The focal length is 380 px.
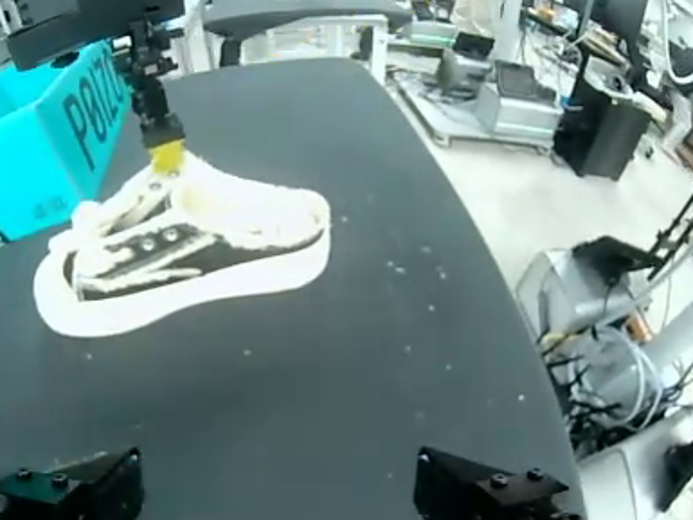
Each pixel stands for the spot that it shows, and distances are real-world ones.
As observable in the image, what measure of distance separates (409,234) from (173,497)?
0.296 m

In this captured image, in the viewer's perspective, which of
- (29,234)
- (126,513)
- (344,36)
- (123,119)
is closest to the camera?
(126,513)

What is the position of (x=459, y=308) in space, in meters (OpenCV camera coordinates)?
(0.095, 0.038, 0.307)

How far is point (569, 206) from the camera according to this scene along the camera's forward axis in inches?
66.67

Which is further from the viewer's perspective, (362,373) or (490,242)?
(490,242)

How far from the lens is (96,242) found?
0.226 meters

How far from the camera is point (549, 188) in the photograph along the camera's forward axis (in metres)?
1.762

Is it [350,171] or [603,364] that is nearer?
[350,171]

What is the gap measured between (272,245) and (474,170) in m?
1.697

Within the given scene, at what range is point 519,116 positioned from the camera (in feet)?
5.864

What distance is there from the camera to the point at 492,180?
1.722 metres

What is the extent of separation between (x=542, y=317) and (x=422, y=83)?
1.753m

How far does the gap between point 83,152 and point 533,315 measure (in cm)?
113.9

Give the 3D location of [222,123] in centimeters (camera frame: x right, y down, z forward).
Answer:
(-16.5, -19.8, 49.2)

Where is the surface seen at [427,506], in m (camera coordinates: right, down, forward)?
(0.028, 0.072, 0.096)

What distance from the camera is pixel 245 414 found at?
0.236 meters

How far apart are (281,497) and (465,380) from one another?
0.511 feet

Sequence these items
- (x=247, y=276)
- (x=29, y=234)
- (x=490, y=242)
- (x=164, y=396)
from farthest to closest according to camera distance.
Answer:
(x=490, y=242)
(x=29, y=234)
(x=247, y=276)
(x=164, y=396)

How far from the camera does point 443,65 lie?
7.198ft

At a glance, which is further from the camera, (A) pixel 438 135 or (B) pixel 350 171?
(A) pixel 438 135

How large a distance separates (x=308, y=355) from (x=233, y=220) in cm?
12.9

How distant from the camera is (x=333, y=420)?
0.786ft

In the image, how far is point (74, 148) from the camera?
332 millimetres
